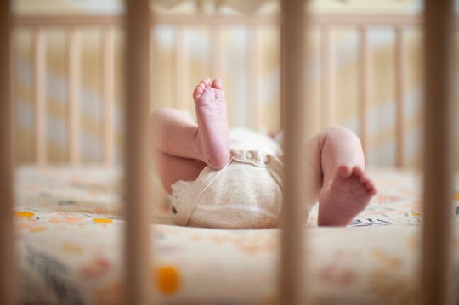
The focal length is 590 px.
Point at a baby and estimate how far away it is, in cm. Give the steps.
Pixel: (249, 168)
Edges: (154, 151), (375, 190)
Span in the image = √((375 − 154)² + (190 − 151)²) = 224 px
True span ≈ 22.2 cm
Distance = focal length × true span ÷ span in the image = 590 × 22.2 ÷ 224 = 58.5 cm
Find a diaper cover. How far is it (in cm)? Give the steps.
Pixel: (232, 193)
Edges: (171, 211), (282, 178)
Span in the image = √((282 − 171)² + (211 − 178)²) = 116 px
True span ≈ 11.4 cm
Distance = focal length × true span ÷ span in the image = 590 × 11.4 ÷ 116 = 58.0 cm
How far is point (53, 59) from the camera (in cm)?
134.4
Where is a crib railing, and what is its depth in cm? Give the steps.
Pixel: (218, 61)
Edges: (34, 75), (401, 61)
Span in the image = √((401 − 34)² + (75 − 61)²) = 367 px
True span ≈ 68.4 cm
Distance = focal length × true span ÷ span in the image = 590 × 68.4 ÷ 367 = 110.0 cm
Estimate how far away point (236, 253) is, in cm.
48.0
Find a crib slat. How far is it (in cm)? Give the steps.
Pixel: (399, 96)
Edges: (399, 26), (399, 166)
Span in the image = 166 − 26 = 140 px
True span ≈ 25.8 cm
Distance = focal length × true span ÷ span in the image = 590 × 25.8 ÷ 140 = 108.7 cm
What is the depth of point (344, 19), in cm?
109.4
